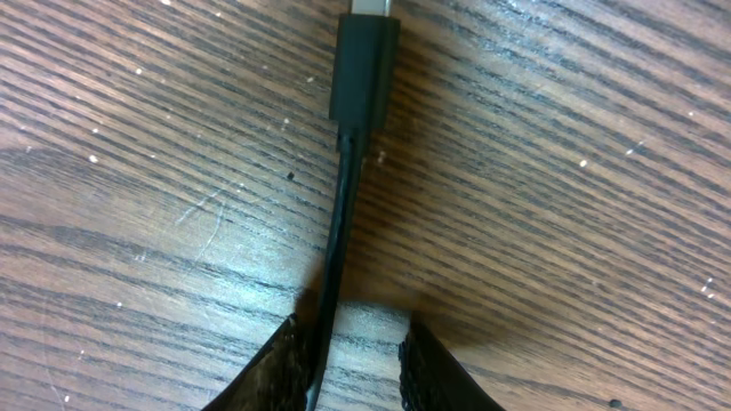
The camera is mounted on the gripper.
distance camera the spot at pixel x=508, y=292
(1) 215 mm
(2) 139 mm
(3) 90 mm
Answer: 3
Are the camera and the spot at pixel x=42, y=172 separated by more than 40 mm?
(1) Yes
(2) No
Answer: 1
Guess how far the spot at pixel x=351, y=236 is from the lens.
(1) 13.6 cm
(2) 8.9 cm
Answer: 2
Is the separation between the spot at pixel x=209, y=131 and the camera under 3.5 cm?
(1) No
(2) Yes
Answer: 1
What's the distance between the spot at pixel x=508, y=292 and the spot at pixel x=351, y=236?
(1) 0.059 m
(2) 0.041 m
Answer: 2
